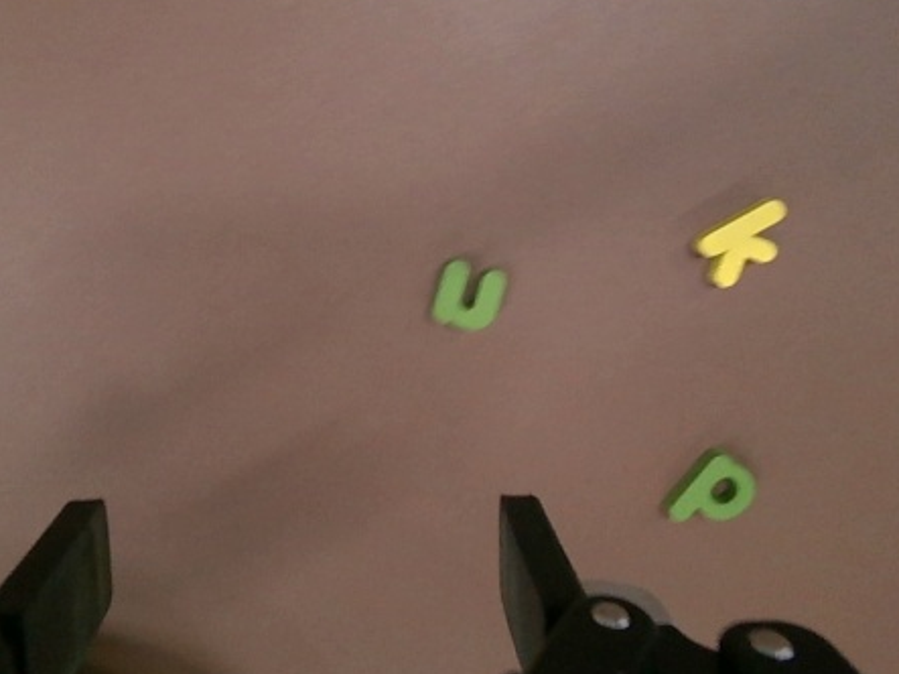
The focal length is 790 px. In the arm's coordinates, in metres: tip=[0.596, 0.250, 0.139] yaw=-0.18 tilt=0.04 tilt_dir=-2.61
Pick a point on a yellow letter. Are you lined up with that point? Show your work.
Yellow letter: at (741, 242)
Going straight down, the gripper lands at: (336, 334)
Offset right in the image ≈ 0.152 m
Offset up in the image ≈ 0.036 m
Image right, in the arm's axes = (cos(yaw), sin(yaw)) = (cos(-0.18), sin(-0.18)) = (0.984, -0.179)
Image up, in the arm's axes = (-sin(yaw), cos(yaw)) = (0.179, 0.984)
Move = offset right × image right + offset up × image up = 0.152 × (0.984, -0.179) + 0.036 × (0.179, 0.984) = (0.156, 0.008) m
New position = tip + move = (0.596, 0.250) + (0.156, 0.008) = (0.752, 0.258) m
Distance to move = √(0.156² + 0.008²) = 0.156 m
Lined up (within 0.02 m)? 0.156 ≥ 0.02, so no
